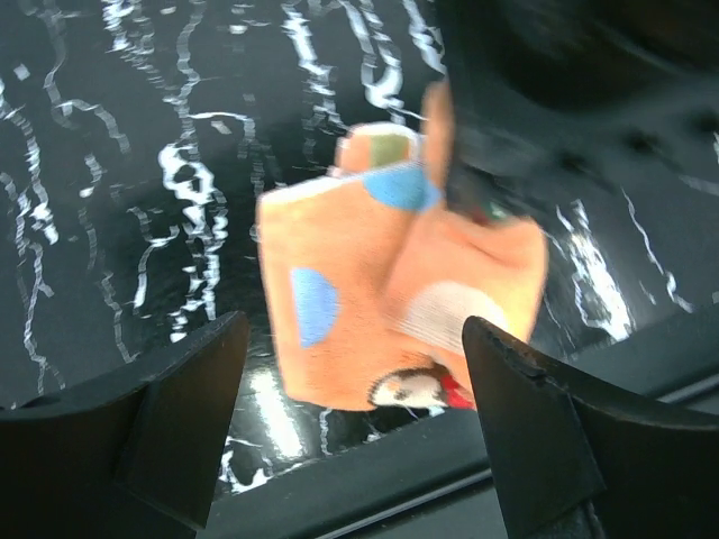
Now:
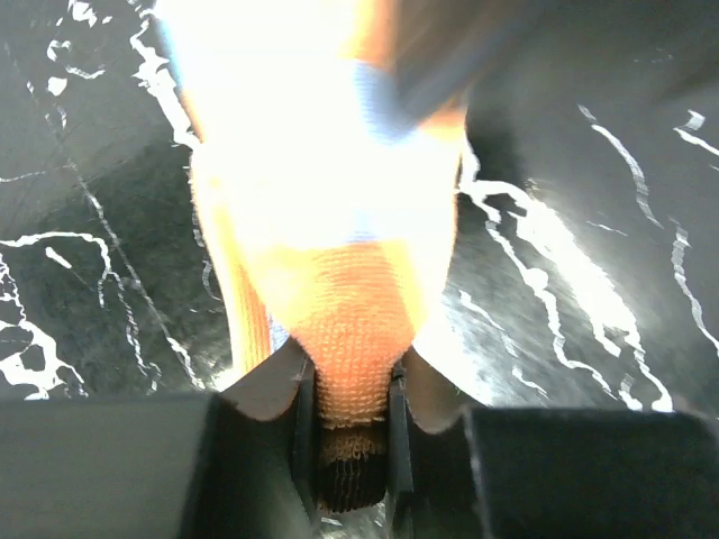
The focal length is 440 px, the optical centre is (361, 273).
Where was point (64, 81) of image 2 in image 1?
[243, 27]
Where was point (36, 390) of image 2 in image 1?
[194, 204]
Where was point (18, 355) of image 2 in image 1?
[187, 182]
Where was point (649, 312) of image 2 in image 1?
[597, 206]
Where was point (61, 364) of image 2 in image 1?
[212, 190]
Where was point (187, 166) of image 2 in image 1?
[308, 82]
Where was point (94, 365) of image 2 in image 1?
[232, 193]
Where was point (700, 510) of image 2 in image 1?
on the gripper
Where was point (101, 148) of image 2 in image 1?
[258, 67]
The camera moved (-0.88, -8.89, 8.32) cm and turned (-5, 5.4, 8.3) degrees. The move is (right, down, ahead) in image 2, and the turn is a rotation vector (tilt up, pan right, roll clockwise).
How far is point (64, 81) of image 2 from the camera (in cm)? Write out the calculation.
Same point in image 1: (243, 27)
Lens distortion: small
Corrected for the turn = (243, 27) rotated by (5, -5.4, -8.3) degrees = (149, -11)
Parallax in y = -11 - 81 = -92 px
Pixels from centre = -11 - 273 = -284 px
Depth = (focal length * move down - pixels from centre * move ahead) / parallax = (440 * (-8.89) - (-284) * 8.32) / (-92) = (-3911.6 - (-2362.88)) / (-92) = -1548.72 / (-92) = 16.8 cm
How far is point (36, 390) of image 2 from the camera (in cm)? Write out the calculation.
Same point in image 1: (194, 204)
Lens distortion: small
Corrected for the turn = (194, 204) rotated by (5, -5.4, -8.3) degrees = (130, 190)
Parallax in y = 190 - 390 = -200 px
Pixels from centre = 190 - 273 = -83 px
Depth = (focal length * move down - pixels from centre * move ahead) / parallax = (440 * (-8.89) - (-83) * 8.32) / (-200) = (-3911.6 - (-690.56)) / (-200) = -3221.04 / (-200) = 16.1 cm
